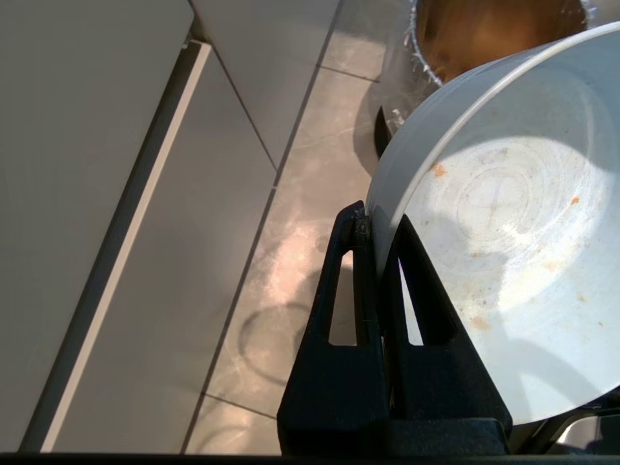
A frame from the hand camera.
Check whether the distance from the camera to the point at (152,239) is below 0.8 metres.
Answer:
yes
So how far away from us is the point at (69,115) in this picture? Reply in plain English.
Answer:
Along the camera's viewing axis, the point at (69,115) is 0.214 metres out.
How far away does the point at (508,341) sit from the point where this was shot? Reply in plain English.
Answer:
From the lens, the point at (508,341) is about 0.191 metres away.
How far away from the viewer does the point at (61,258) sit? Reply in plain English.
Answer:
The distance between the camera and the point at (61,258) comes out to 0.236 metres.
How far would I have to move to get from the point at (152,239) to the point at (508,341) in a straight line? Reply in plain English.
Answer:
From the point at (152,239) to the point at (508,341) it is 0.254 metres.
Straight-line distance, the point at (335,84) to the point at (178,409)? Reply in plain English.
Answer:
The distance from the point at (335,84) to the point at (178,409) is 0.581 metres.
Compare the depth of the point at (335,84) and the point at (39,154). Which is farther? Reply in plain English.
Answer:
Of the pair the point at (335,84) and the point at (39,154), the one farther out is the point at (335,84).
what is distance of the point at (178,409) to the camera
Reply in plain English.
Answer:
From the lens, the point at (178,409) is about 0.489 metres away.
